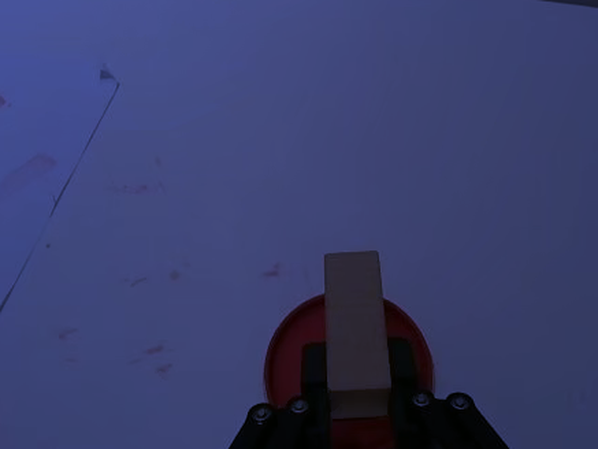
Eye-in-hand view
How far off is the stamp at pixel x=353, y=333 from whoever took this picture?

162 mm

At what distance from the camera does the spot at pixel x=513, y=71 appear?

295 mm

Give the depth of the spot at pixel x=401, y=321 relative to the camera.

207 mm

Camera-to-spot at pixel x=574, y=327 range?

214 mm

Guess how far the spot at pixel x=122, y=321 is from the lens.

231 mm

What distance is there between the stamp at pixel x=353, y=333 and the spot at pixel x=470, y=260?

96 mm

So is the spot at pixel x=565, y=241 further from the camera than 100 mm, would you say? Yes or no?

Yes

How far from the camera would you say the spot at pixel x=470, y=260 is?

236 mm

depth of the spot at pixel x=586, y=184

253 mm

